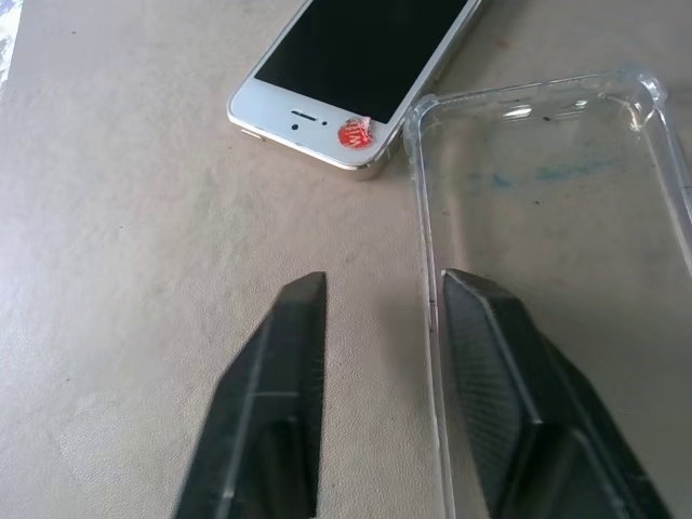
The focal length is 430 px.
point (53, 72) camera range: 0.184m
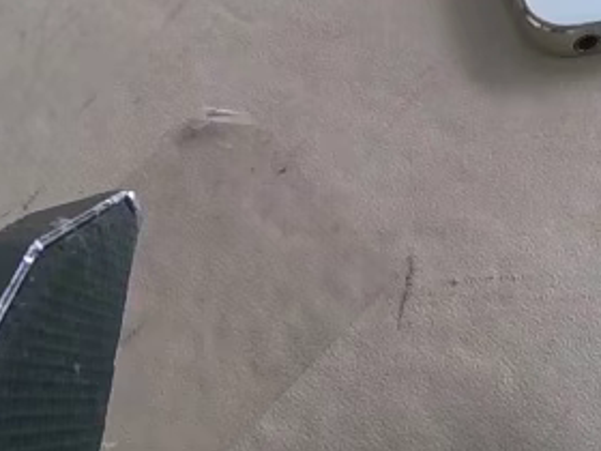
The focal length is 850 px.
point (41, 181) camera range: 0.146m
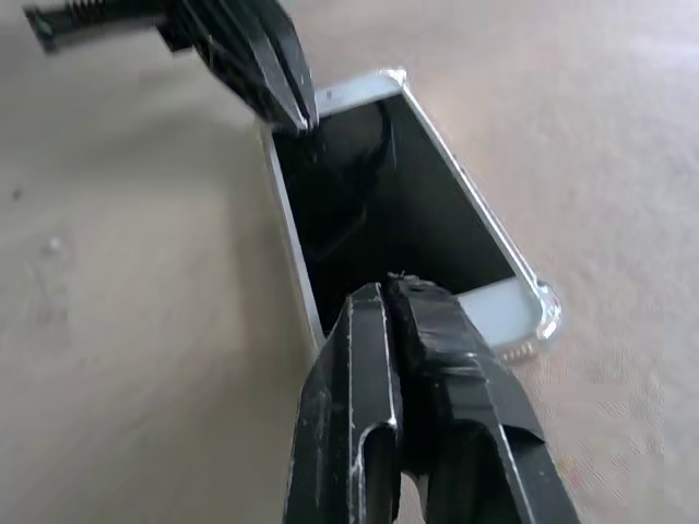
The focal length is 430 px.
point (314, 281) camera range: 0.115m
